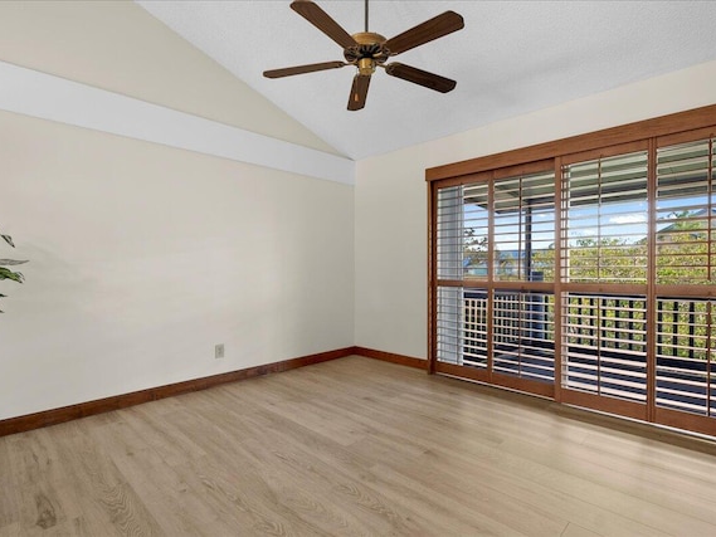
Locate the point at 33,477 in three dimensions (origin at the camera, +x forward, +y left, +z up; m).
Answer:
(2.21, 1.82, -1.17)

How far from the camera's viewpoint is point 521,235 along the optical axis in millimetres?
3468

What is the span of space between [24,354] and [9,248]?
0.75 meters

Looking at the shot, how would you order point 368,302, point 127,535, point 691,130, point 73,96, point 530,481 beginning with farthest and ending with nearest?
point 368,302
point 73,96
point 691,130
point 530,481
point 127,535

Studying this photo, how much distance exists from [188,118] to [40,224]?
4.92 feet

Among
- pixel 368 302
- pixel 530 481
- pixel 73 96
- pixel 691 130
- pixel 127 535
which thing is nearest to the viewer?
pixel 127 535

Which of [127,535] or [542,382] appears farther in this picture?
[542,382]

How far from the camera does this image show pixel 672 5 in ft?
7.32

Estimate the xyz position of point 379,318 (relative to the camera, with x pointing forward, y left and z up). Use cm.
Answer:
(473, -27, -62)

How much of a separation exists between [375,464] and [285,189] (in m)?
3.05

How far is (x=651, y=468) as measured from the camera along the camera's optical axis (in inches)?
86.5

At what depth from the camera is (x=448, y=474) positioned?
2.16 m

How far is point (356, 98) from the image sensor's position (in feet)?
8.45

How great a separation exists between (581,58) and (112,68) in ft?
12.0

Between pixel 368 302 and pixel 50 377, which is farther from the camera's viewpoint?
pixel 368 302

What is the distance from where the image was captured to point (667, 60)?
2567 millimetres

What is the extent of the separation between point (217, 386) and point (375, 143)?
10.3 feet

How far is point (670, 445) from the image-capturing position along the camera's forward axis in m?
2.45

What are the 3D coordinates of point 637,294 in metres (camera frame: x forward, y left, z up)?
(2.79, -2.05, -0.19)

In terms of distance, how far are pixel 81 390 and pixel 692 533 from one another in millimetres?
3860

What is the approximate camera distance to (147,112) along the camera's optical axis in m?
3.38

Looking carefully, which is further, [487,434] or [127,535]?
[487,434]

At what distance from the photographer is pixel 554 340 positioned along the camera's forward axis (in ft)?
10.5
